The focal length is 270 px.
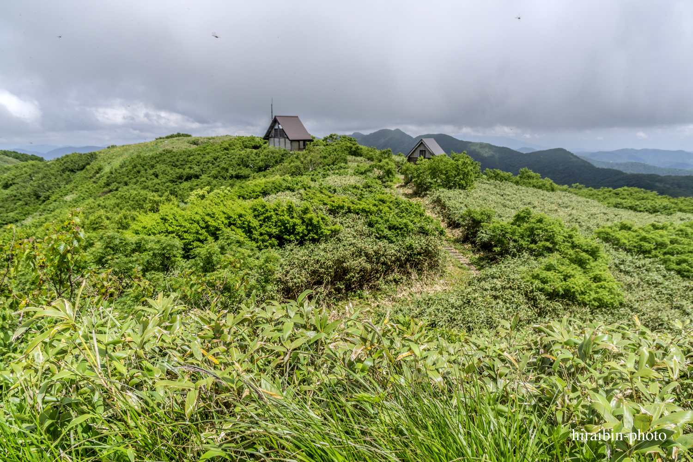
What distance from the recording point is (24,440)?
100 cm

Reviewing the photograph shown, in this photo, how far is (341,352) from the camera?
146 centimetres

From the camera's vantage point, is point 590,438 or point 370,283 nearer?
point 590,438

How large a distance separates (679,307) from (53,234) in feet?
32.6

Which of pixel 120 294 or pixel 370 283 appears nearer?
pixel 120 294

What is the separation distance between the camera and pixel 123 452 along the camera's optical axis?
1.03 m

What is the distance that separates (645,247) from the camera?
7.89 metres

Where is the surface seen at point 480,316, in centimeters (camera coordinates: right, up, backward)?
(252, -161, -511)

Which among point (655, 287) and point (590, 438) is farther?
point (655, 287)

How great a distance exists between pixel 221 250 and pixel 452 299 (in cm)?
482

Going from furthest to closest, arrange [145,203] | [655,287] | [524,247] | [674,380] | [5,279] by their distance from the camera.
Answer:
[145,203], [524,247], [655,287], [5,279], [674,380]

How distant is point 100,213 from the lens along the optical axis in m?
12.4

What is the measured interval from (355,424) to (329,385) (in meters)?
0.24

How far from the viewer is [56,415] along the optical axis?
40.4 inches

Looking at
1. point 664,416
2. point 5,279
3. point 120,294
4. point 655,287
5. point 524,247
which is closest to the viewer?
point 664,416

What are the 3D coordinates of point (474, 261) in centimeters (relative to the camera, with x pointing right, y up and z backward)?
(419, -101, -889)

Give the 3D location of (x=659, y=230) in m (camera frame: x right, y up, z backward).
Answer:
(10.18, 0.02, -8.82)

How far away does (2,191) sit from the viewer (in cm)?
2756

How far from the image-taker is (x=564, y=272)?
19.9 feet

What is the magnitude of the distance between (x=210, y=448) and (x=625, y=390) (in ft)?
5.96

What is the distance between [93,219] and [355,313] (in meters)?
11.4

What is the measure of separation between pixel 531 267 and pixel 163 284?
26.6ft

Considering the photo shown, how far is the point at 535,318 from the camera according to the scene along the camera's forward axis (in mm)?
5133
